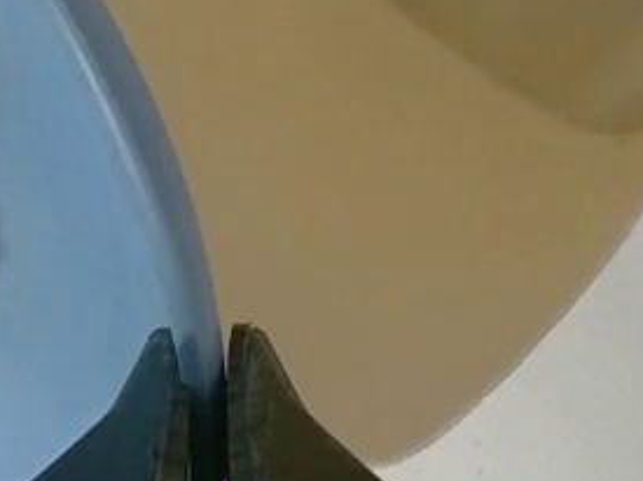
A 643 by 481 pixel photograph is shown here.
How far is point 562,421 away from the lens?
0.499m

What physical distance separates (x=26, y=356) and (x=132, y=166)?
0.060 m

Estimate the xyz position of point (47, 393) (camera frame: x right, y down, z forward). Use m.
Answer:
(-0.045, 0.025, 0.164)

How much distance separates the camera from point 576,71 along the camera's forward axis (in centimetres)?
44.2

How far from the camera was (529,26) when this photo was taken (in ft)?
1.465

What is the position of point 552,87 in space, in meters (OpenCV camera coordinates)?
(0.099, -0.067, 0.450)

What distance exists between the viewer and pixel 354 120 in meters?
0.507

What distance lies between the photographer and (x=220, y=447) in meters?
0.095

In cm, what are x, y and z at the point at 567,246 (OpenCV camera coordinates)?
(11.0, 0.2, 47.2)

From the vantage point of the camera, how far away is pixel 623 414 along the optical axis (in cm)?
48.2

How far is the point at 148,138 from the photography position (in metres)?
0.118

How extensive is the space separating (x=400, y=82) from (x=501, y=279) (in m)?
0.105

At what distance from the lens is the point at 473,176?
48.4 cm

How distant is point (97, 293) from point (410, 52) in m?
0.355

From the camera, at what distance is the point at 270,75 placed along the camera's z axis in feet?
1.720
